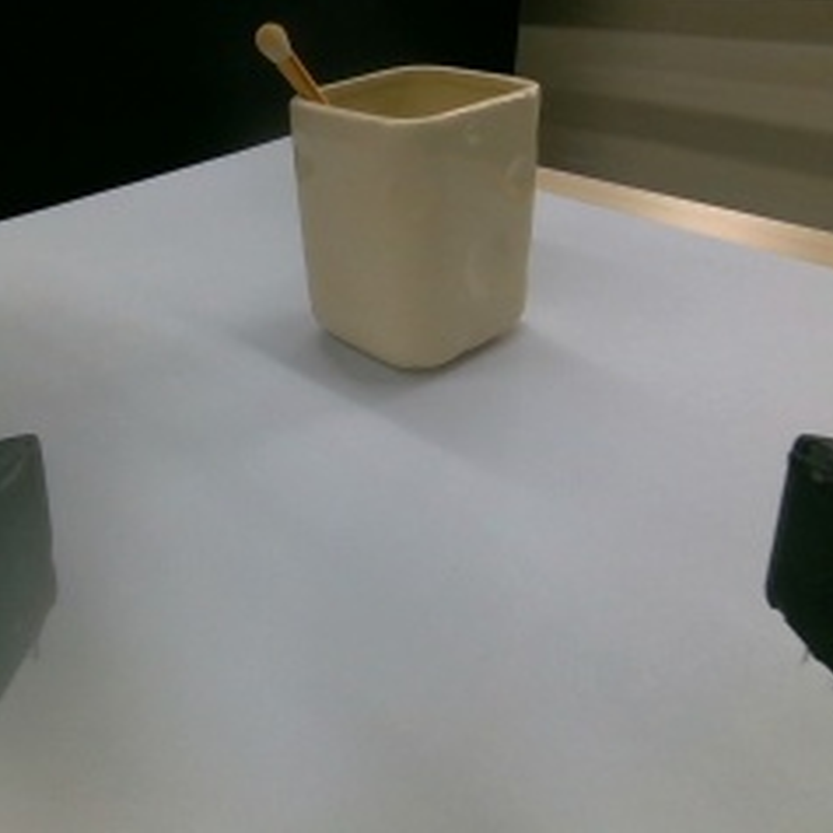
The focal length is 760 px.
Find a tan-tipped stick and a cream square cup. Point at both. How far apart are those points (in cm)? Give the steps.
Tan-tipped stick: at (274, 43), depth ≈ 29.8 cm
Cream square cup: at (418, 141), depth ≈ 27.2 cm
Offset across the image ≈ 7.2 cm
Depth offset = 29.8 − 27.2 = 2.6 cm
Total distance = √(offset across the image² + depth offset²) = √(7.2² + 2.6²) = 7.7 cm
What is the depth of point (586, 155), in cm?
160.1
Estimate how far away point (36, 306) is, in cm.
42.4
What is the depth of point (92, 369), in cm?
36.0
